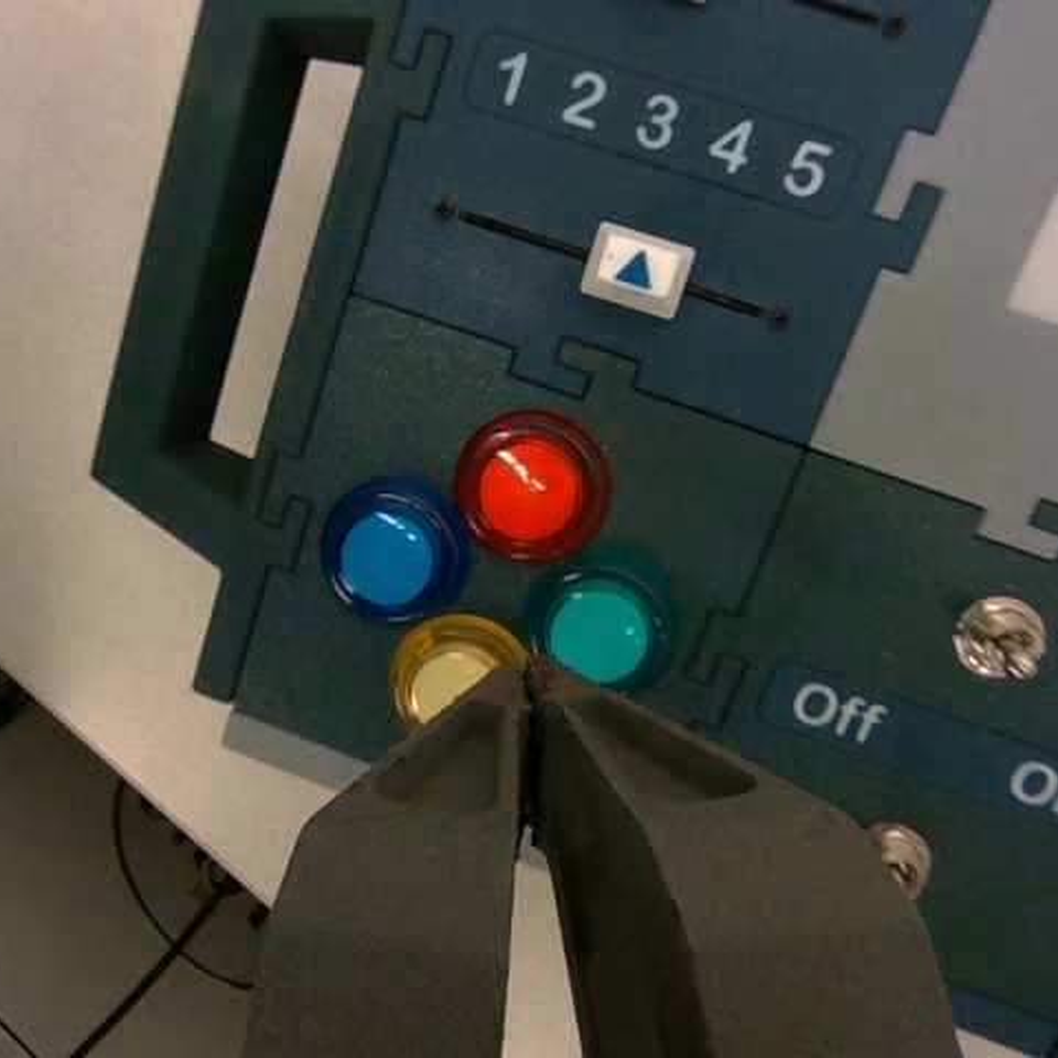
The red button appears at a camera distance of 8 inches.
